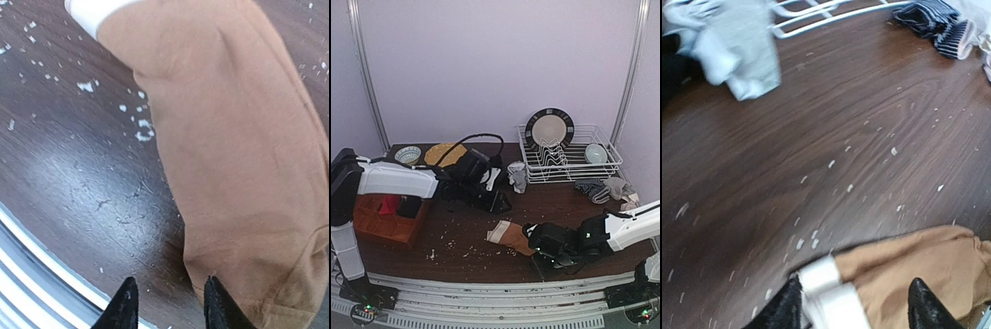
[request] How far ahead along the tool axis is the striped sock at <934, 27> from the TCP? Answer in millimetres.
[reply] 241 mm.
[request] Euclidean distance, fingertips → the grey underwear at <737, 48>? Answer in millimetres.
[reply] 153 mm.
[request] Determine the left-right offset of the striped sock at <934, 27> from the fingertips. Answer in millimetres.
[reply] Right: 102 mm.
